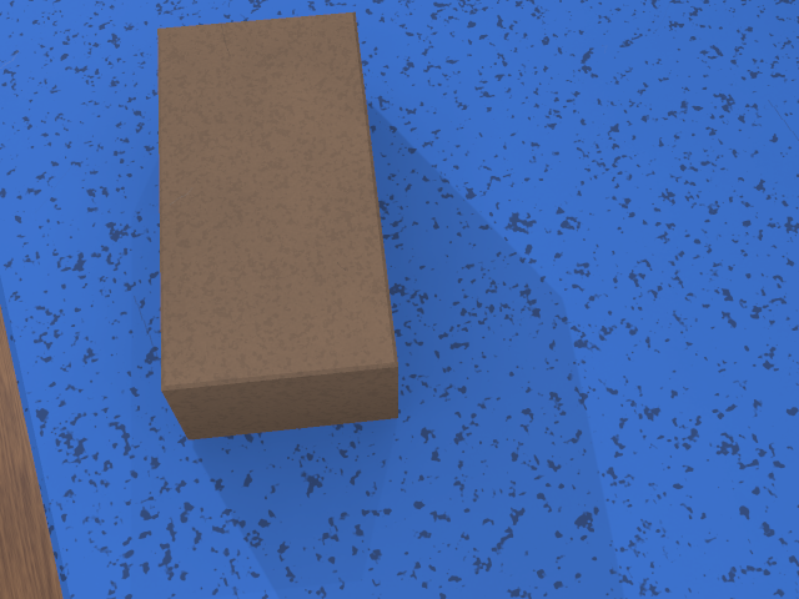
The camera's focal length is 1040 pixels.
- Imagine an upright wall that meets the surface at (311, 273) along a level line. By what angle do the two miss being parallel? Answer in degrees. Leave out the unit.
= 90
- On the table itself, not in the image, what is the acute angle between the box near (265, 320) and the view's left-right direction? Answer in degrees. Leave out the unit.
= 84
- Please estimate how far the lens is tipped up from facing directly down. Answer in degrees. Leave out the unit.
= 27
